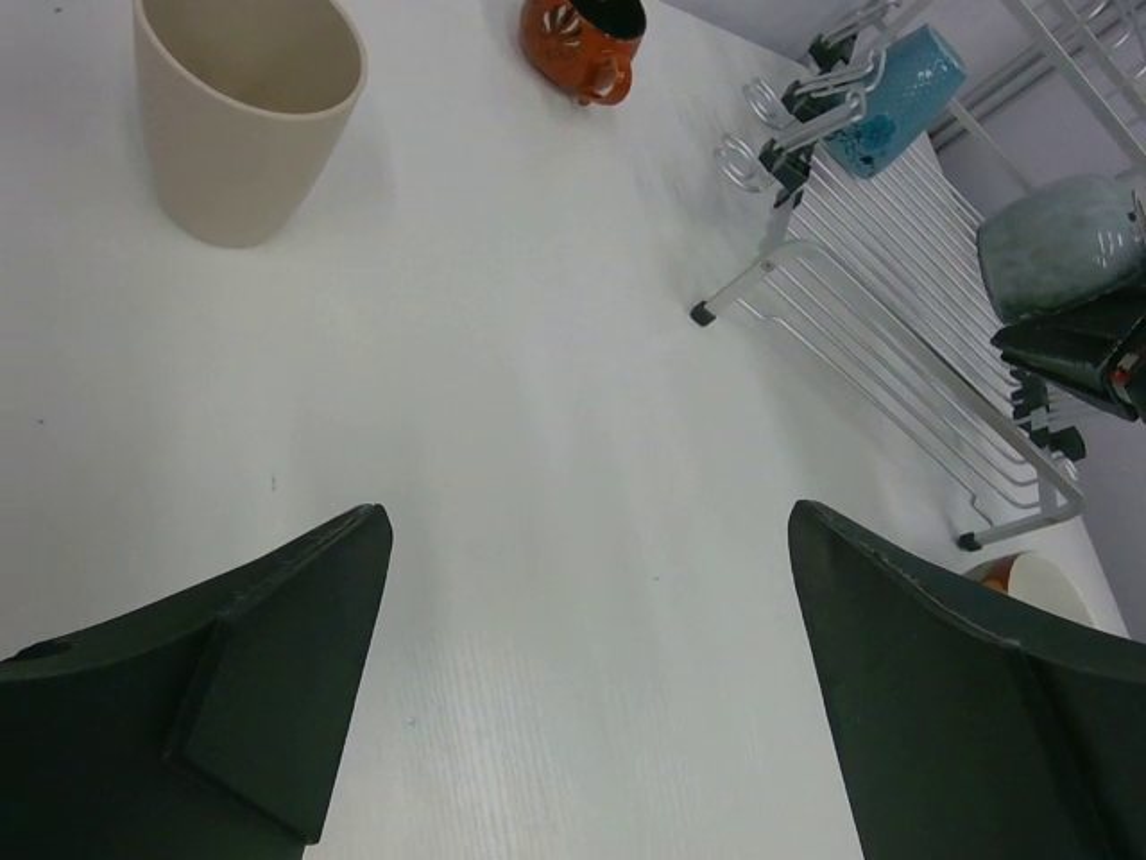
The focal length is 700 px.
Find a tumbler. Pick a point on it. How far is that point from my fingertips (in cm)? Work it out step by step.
Where the fingertips would meet: at (586, 521), depth ≈ 14.9 cm
Tumbler: at (242, 110), depth ≈ 23.6 cm
Forward = object depth − fingertip depth = 23.6 − 14.9 = 8.7 cm
Right of the fingertips ≈ -11.7 cm
Down from the fingertips ≈ -12.9 cm
Straight-line distance = √(forward² + right² + down²) = √(8.7² + (-11.7)² + (-12.9)²) = 19.5 cm
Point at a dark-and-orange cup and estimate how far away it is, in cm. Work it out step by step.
Location: (582, 42)
Edges: (523, 52), (636, 52)
Apparent size = 636 − 523 = 113 px
Actual size ≈ 7.6 cm
Distance = focal length × actual size / apparent size = 700 × 7.6 / 113 = 47.1 cm
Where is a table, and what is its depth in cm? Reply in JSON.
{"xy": [591, 540], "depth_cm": 37.5}
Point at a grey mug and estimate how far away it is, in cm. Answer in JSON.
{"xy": [1060, 242], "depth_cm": 43.6}
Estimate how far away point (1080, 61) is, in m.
0.737
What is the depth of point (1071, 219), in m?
0.433
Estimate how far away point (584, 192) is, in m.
0.469
